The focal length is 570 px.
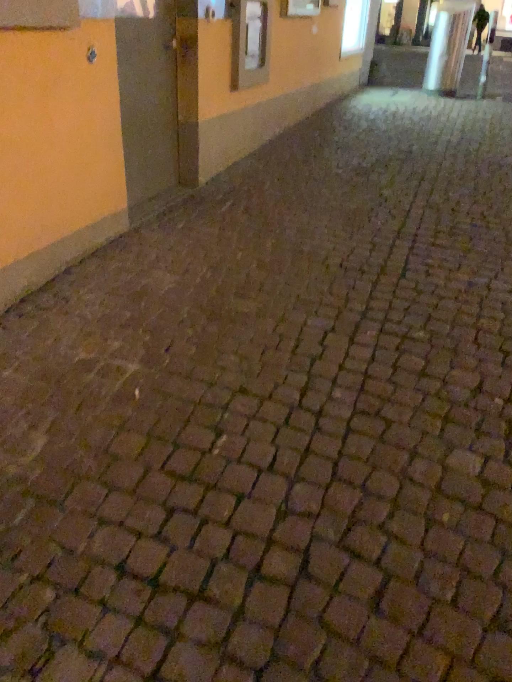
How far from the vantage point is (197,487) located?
167cm

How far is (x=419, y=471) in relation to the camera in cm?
174

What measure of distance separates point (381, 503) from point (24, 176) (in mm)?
1921

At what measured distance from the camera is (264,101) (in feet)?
15.9

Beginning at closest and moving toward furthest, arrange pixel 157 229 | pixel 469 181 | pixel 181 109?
pixel 157 229 → pixel 181 109 → pixel 469 181

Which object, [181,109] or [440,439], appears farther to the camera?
[181,109]

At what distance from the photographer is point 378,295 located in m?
2.77

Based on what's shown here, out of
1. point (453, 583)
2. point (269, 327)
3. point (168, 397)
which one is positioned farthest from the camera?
point (269, 327)

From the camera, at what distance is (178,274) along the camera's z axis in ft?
9.38

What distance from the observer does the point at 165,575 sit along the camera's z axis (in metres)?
1.41

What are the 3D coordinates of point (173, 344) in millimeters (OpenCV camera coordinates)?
(-331, 41, 2299)

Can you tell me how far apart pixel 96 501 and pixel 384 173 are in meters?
3.96

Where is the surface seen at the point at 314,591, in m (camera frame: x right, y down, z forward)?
(0.15, 0.63, 1.39)

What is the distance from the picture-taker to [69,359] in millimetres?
2166

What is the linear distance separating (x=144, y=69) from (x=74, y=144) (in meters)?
0.96

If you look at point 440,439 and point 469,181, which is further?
point 469,181

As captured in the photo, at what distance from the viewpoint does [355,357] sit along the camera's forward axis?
230cm

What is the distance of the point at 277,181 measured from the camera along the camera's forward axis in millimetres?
4363

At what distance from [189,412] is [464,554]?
0.95 metres

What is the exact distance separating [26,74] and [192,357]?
1.31 m

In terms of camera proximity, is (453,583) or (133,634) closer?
(133,634)

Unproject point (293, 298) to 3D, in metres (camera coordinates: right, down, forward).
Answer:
(0.18, -0.17, 2.70)

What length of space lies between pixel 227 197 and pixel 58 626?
3.14 m
